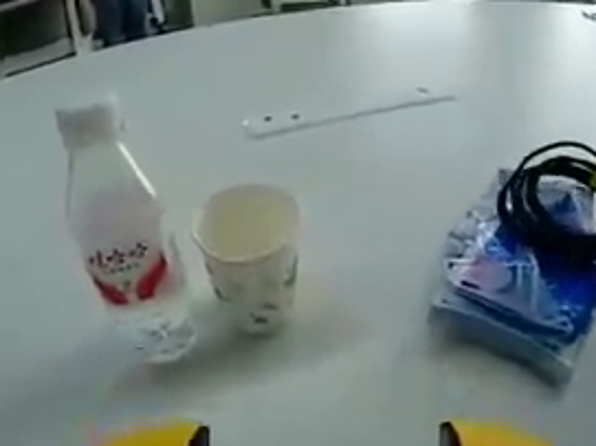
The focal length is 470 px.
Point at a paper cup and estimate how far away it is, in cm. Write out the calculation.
Position in the image: (247, 227)
Opposite edges: (246, 185), (246, 332)
Apparent size = 332 - 185 = 147 px
True size ≈ 9.6 cm
Distance from the camera = focal length · true size / apparent size = 470 · 9.6 / 147 = 30.7 cm
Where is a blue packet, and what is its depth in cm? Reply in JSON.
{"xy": [524, 304], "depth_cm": 27.8}
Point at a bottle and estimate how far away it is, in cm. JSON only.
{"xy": [128, 251], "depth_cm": 22.1}
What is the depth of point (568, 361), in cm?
25.6
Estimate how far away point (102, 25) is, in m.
2.355
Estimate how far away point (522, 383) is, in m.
0.263
